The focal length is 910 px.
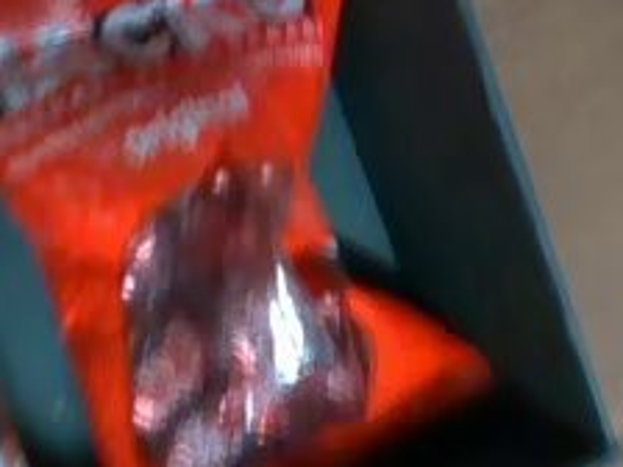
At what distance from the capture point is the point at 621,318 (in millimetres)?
311

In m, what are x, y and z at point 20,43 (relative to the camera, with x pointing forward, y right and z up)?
(0.201, -0.065, 0.042)

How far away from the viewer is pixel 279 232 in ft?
0.713

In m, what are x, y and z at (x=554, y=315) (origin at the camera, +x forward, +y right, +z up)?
(0.209, 0.055, -0.019)

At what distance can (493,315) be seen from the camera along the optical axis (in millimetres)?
231

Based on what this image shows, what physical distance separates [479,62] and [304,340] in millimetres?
75

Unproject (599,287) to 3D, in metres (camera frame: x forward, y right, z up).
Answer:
(0.309, 0.097, -0.019)

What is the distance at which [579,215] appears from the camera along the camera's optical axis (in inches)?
12.11

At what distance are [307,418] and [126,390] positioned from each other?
0.045 meters

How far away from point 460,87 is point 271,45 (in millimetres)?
45

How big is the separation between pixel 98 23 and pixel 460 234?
10.1 centimetres

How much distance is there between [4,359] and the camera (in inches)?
9.10

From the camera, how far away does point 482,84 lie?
202 millimetres

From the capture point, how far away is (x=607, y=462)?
0.208 meters

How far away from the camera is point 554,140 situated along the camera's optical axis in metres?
0.305

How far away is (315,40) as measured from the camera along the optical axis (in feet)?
0.725

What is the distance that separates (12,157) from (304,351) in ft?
0.268

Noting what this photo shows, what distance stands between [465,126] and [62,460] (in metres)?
0.134
